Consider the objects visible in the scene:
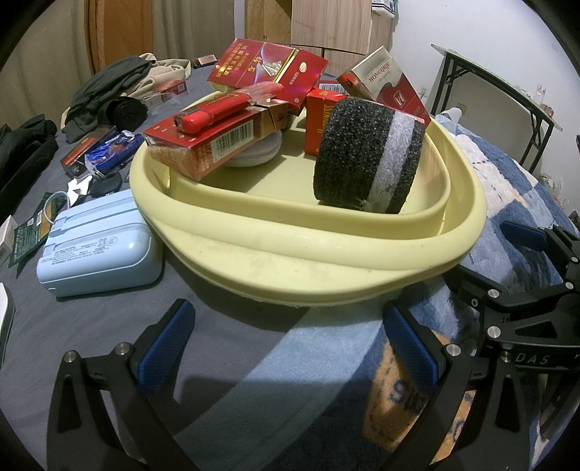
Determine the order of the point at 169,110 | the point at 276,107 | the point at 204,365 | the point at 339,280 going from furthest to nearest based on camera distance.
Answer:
the point at 169,110 > the point at 276,107 > the point at 204,365 > the point at 339,280

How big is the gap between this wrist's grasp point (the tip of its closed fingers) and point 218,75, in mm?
172

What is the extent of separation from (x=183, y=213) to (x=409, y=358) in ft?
0.365

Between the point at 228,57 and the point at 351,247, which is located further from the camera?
the point at 228,57

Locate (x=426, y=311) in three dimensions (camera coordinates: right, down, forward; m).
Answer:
(0.079, 0.039, 0.104)

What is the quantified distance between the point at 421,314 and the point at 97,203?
0.217 meters

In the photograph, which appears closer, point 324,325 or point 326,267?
point 326,267

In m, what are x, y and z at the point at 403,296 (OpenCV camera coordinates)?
(0.065, 0.030, 0.109)

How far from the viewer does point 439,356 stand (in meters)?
0.060

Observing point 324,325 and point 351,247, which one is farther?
point 324,325

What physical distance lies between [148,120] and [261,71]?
23.6 cm

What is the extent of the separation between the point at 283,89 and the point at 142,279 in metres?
0.150

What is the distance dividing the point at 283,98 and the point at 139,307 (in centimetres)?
16.1

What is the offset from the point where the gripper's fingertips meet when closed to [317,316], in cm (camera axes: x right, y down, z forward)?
(1.6, 0.1, -2.6)

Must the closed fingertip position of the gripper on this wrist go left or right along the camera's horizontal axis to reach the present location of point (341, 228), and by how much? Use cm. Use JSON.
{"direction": "right", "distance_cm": 2.4}

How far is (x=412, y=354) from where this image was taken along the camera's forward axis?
0.074 metres

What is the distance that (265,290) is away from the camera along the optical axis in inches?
2.78

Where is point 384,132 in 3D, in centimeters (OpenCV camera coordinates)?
(4.3, -4.6, 8.2)

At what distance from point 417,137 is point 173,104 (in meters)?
0.361

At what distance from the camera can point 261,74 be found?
0.427 feet

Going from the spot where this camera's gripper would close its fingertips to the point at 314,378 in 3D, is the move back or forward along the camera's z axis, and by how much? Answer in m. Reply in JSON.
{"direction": "back", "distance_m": 0.044}

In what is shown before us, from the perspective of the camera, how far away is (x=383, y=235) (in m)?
0.093

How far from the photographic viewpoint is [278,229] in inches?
2.96

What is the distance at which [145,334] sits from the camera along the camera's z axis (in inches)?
2.86

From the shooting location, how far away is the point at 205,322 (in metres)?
0.104

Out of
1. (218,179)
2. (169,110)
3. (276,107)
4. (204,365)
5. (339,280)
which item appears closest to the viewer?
(339,280)

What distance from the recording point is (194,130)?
0.096m
